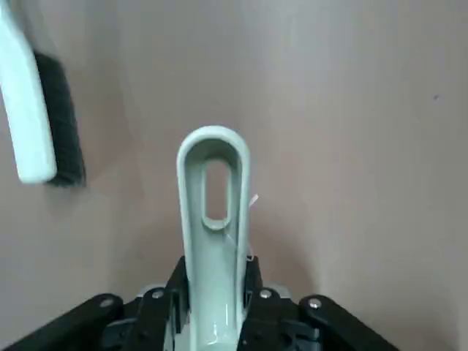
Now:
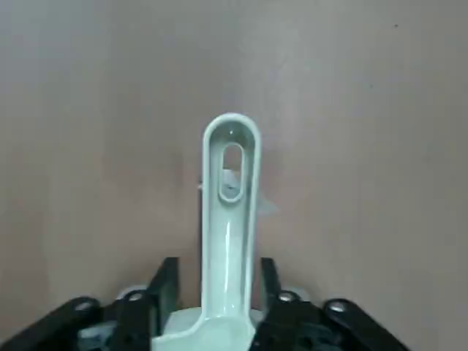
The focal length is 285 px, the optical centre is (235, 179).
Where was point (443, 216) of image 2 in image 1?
out of view
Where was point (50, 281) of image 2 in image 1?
[123, 45]
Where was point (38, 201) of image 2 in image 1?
out of view
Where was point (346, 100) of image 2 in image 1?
out of view
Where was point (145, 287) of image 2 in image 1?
on the gripper
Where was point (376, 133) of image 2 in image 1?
out of view
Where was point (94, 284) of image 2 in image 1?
[155, 45]
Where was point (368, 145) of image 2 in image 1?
out of view
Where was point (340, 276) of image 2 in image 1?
[340, 26]
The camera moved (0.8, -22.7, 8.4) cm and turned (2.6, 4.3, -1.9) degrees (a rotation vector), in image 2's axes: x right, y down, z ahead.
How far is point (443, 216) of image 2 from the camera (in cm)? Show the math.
Match in image 1: out of view, so can't triangulate
Depth by eye ≈ 23.4 cm
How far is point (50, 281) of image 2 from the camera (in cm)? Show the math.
Match in image 1: (123, 45)
Lens distortion: small
Corrected for the turn = (123, 45) rotated by (-2.6, -4.3, 1.9) degrees = (105, 52)
Shift in y = 52 - 281 = -229 px
Pixels from centre = 52 - 179 = -127 px
Depth = (focal length × move down - pixels from centre × move ahead) / shift = (285 × (-22.7) - (-127) × 8.4) / (-229) = (-6469.5 - (-1066.8)) / (-229) = -5402.7 / (-229) = 23.6 cm
